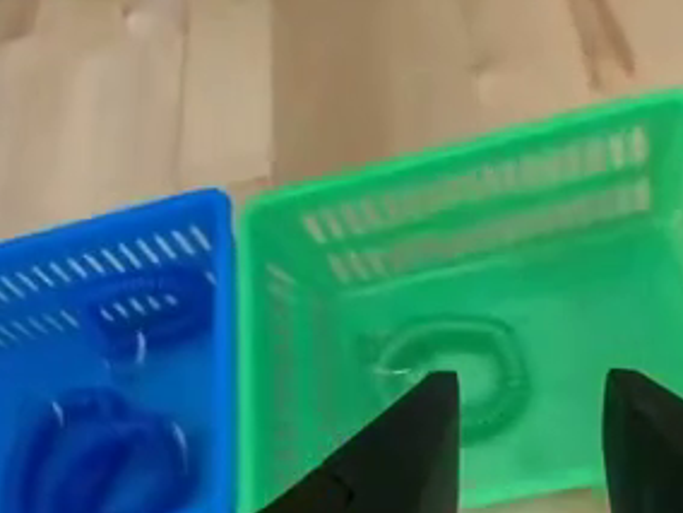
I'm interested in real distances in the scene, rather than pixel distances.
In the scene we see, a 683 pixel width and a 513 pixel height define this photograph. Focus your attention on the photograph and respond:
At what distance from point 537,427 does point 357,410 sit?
63mm

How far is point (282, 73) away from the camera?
1.221 ft

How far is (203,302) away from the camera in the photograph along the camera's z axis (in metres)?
0.305

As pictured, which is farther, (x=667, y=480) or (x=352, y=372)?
(x=352, y=372)

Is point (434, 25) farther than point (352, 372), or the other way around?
point (434, 25)

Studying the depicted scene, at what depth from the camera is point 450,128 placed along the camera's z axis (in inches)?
12.71

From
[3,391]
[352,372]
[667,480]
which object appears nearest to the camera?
[667,480]

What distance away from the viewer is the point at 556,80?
0.316 m

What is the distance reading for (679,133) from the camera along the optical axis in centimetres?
23.0

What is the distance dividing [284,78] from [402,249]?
0.427 ft

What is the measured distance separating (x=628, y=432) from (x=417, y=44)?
0.953 feet

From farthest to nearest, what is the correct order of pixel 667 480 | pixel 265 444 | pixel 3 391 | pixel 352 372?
pixel 3 391 > pixel 352 372 > pixel 265 444 > pixel 667 480

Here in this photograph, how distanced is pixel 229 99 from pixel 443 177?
15.6 centimetres

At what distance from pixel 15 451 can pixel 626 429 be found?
0.275 metres

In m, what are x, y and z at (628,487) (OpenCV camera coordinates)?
(0.033, 0.026, 0.085)

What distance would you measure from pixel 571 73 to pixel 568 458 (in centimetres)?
16.2

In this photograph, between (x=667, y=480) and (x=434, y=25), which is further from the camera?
(x=434, y=25)

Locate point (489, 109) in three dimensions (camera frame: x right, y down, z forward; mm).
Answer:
(62, -61, 321)

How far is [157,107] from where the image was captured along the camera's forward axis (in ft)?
1.278

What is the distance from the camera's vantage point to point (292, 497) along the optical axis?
0.226ft

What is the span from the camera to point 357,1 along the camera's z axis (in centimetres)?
37.9

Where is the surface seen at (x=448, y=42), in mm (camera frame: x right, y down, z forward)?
(49, -96, 346)

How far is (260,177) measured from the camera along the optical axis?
0.346 meters
